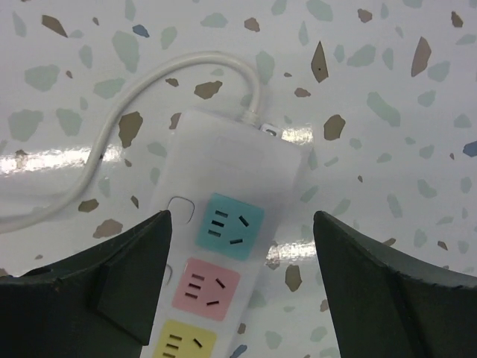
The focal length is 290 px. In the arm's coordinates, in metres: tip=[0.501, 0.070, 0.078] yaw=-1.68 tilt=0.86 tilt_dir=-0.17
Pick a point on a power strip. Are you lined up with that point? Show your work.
Power strip: at (226, 186)
Going straight down, the gripper lands at: (238, 212)
Offset right in the image ~ -0.007 m
Offset up in the image ~ 0.016 m
Image right, in the arm's axes = (cos(yaw), sin(yaw)) = (cos(-1.68), sin(-1.68)) = (-0.109, -0.994)
Image up, in the arm's axes = (-sin(yaw), cos(yaw)) = (0.994, -0.109)
Move = offset right * image right + offset up * image up = -0.007 * (-0.109, -0.994) + 0.016 * (0.994, -0.109) = (0.017, 0.005) m
New position = tip + move = (0.501, 0.070) + (0.017, 0.005) = (0.518, 0.075) m
Length of the move = sqrt(0.017**2 + 0.005**2) = 0.018 m
Lined up (within 0.02 m)? 0.018 < 0.02, so yes
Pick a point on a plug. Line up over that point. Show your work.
Plug: at (207, 285)
Going straight down, the gripper lands at: (238, 212)
Offset right in the image ~ -0.018 m
Offset up in the image ~ -0.044 m
Image right, in the arm's axes = (cos(yaw), sin(yaw)) = (cos(-1.68), sin(-1.68)) = (-0.109, -0.994)
Image up, in the arm's axes = (-sin(yaw), cos(yaw)) = (0.994, -0.109)
Move = offset right * image right + offset up * image up = -0.018 * (-0.109, -0.994) + (-0.044) * (0.994, -0.109) = (-0.042, 0.023) m
New position = tip + move = (0.501, 0.070) + (-0.042, 0.023) = (0.459, 0.093) m
Length of the move = sqrt((-0.042)**2 + 0.023**2) = 0.048 m
Already lined up (within 0.02 m)? 0.048 >= 0.02, so no
